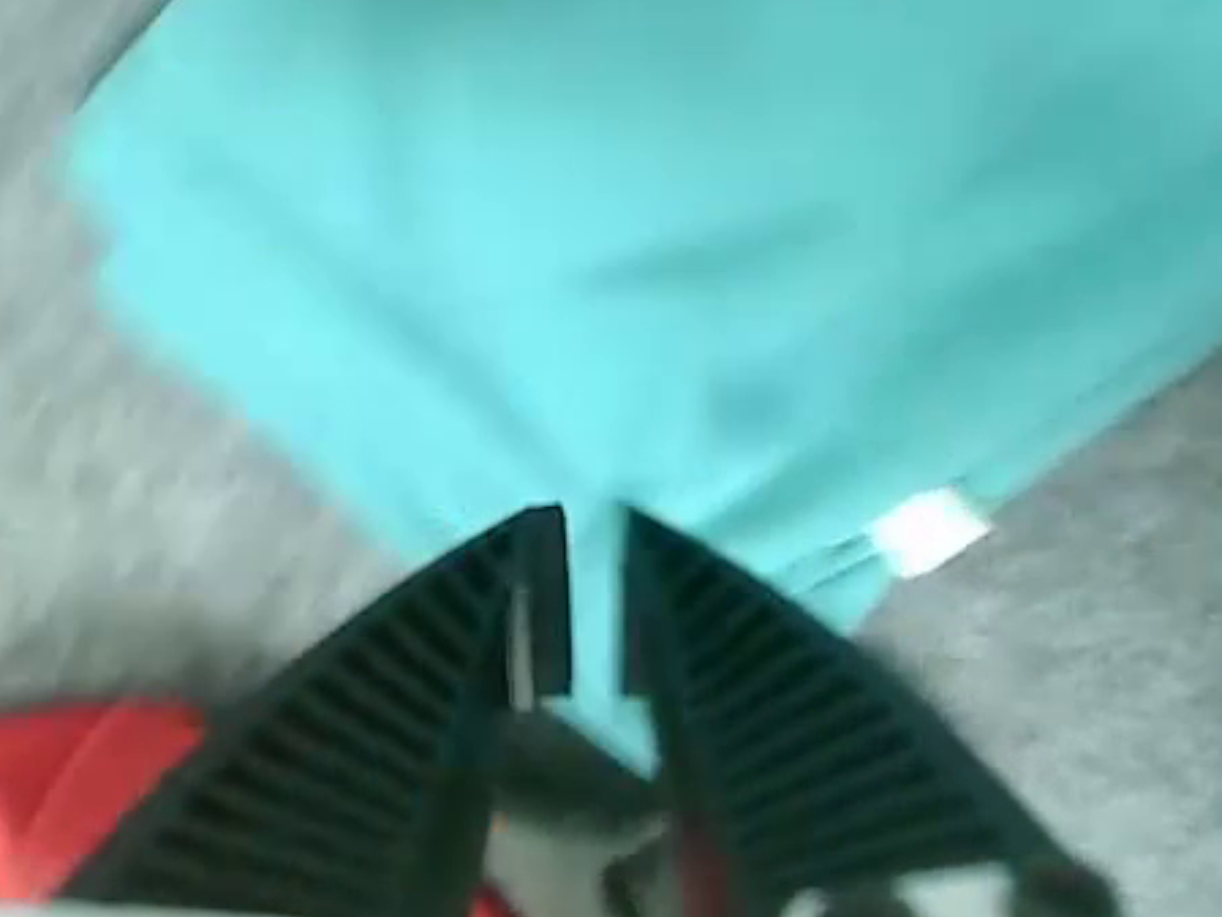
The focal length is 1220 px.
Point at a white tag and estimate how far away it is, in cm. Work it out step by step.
Location: (921, 534)
Opposite edges: (888, 556), (967, 503)
Size in pixels = sqrt((967 - 888)**2 + (556 - 503)**2) = 95 px
Physical size ~ 1.6 cm
Depth = focal length * physical size / size in pixels = 1220 * 1.6 / 95 = 20.5 cm
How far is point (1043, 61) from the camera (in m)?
0.183
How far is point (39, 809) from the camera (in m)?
0.203
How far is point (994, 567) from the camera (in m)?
0.211
